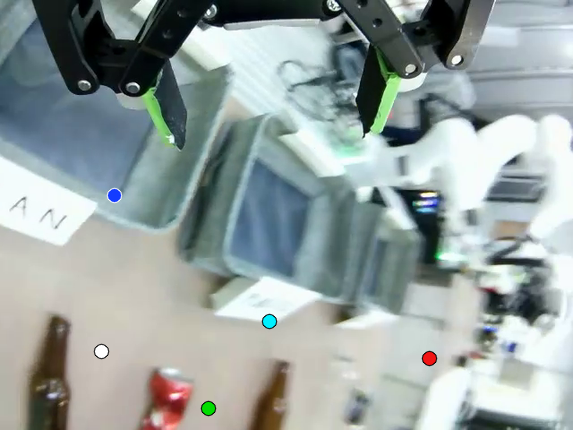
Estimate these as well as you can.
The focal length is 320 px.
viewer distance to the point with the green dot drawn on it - 453 mm
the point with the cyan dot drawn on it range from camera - 507 mm
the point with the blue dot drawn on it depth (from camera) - 350 mm
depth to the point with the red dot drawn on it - 1673 mm
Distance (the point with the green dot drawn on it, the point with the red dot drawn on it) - 1662 mm
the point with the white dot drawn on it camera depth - 336 mm
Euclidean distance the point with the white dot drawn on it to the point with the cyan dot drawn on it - 266 mm
